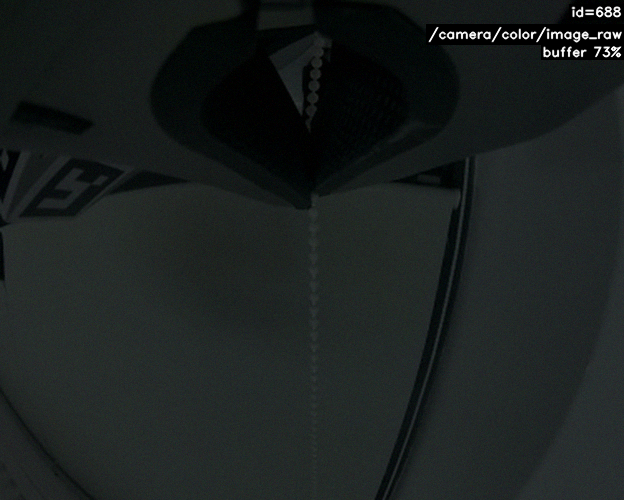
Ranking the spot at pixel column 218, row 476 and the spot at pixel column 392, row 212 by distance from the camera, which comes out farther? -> the spot at pixel column 218, row 476
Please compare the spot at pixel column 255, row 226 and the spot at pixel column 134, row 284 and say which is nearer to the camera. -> the spot at pixel column 255, row 226
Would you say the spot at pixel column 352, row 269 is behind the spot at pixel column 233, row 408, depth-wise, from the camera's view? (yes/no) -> no
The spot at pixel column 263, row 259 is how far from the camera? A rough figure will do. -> 32 centimetres
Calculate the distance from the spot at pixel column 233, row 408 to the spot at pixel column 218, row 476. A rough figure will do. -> 20 centimetres
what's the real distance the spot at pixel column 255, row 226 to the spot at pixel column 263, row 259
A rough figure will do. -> 4 centimetres
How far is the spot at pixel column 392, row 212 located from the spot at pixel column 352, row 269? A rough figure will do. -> 8 centimetres
